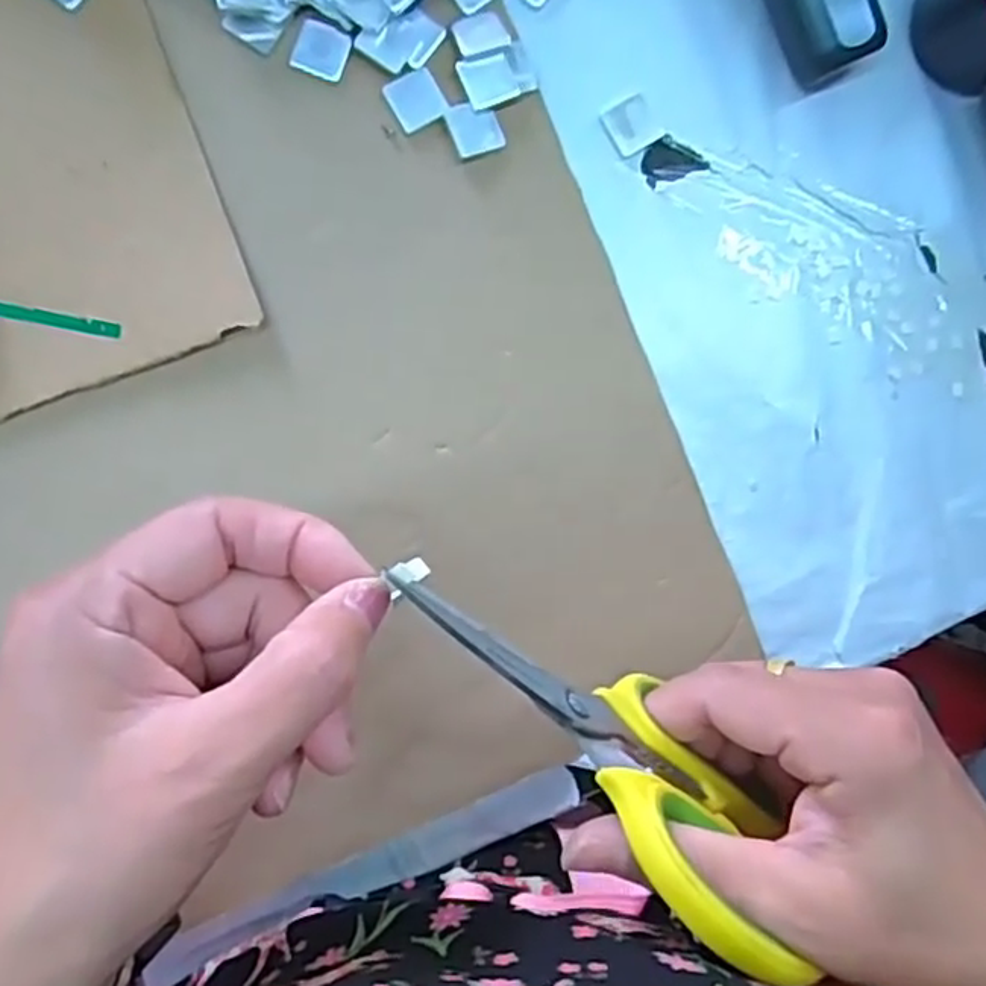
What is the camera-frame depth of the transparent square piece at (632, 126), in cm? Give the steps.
Edge pixels: (615, 101), (645, 148)
True size across the line of sight ~ 2.3 cm
Size in the image = sqrt((645 - 615)**2 + (148 - 101)**2) = 56 px
Focal length ~ 900 px
Depth = focal length * true size / size in the image = 900 * 2.3 / 56 = 37.0 cm
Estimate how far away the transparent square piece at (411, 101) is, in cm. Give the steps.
Edge pixels: (402, 75), (430, 124)
True size across the line of sight ~ 2.2 cm
Size in the image = sqrt((430 - 402)**2 + (124 - 75)**2) = 56 px
Depth = focal length * true size / size in the image = 900 * 2.2 / 56 = 35.4 cm
